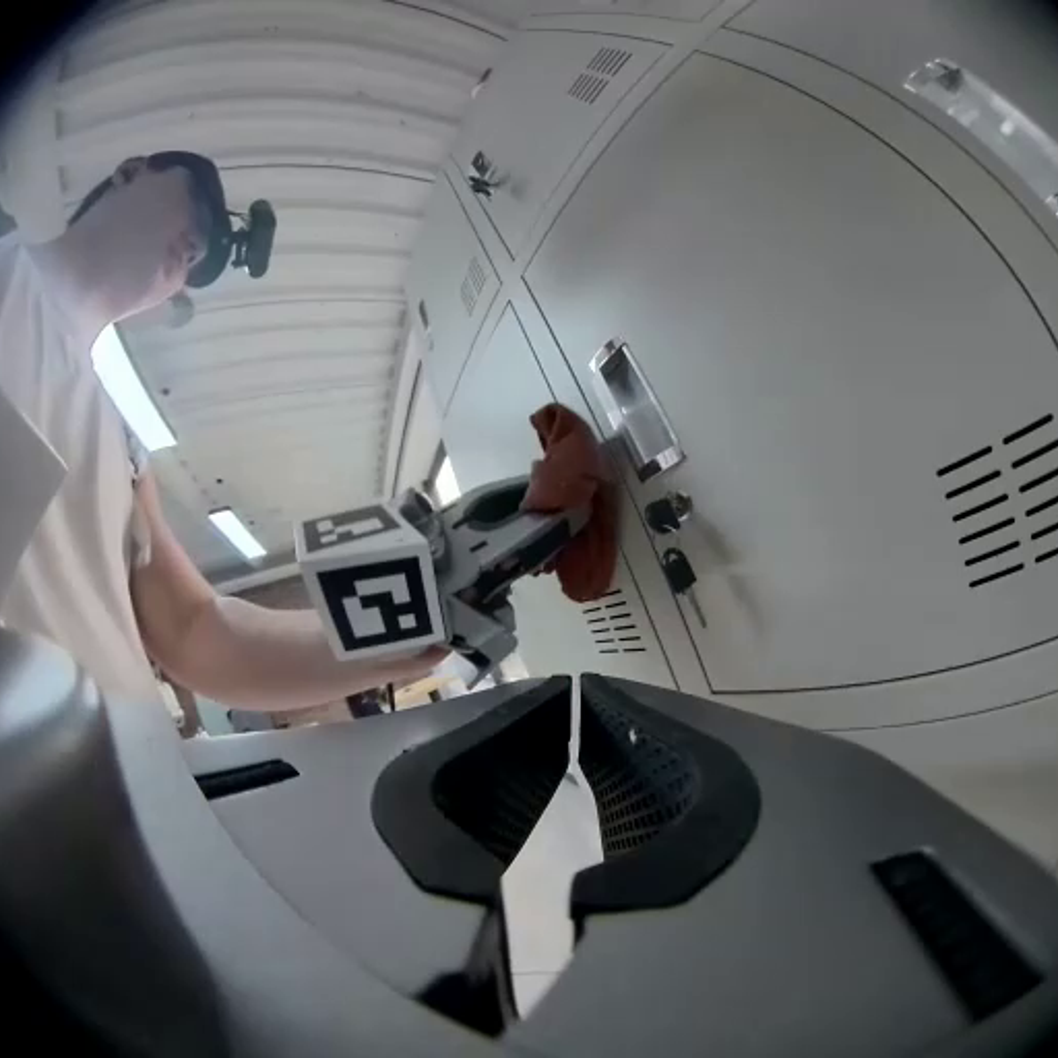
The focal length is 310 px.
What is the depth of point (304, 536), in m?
0.14
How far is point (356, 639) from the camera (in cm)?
14.2
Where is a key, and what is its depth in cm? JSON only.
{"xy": [676, 567], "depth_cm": 17.4}
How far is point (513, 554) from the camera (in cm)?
19.1
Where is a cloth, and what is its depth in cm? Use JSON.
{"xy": [571, 476], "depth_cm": 20.0}
